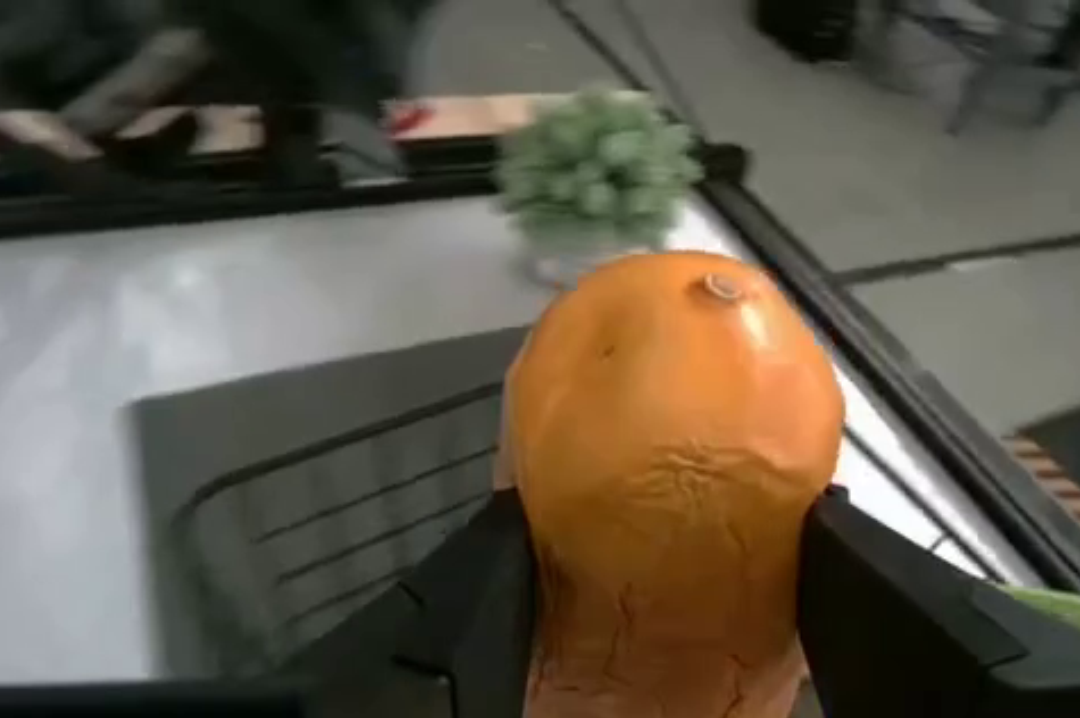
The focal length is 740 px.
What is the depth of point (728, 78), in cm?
305.7
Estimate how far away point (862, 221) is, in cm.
246.6
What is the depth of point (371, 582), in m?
0.388
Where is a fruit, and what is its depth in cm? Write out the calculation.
Pixel: (671, 396)
Edges: (524, 501), (797, 547)
Size in the image = sqrt((797 - 524)^2 + (547 - 501)^2) = 277 px
Physical size ≈ 3.6 cm
Distance = focal length * physical size / size in the image = 740 * 3.6 / 277 = 9.6 cm
